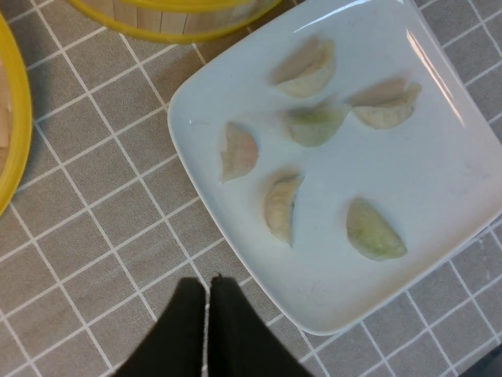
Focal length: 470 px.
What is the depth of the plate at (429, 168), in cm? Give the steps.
Real size ~ 24.0 cm
Edges: (262, 28), (418, 280)
Size in pixels = sqrt((418 - 262)**2 + (280 - 28)**2) = 296 px
Depth = focal length * real size / size in pixels = 470 * 24.0 / 296 = 38.1 cm
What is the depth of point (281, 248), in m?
0.377
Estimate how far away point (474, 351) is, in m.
0.408
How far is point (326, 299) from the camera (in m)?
0.382
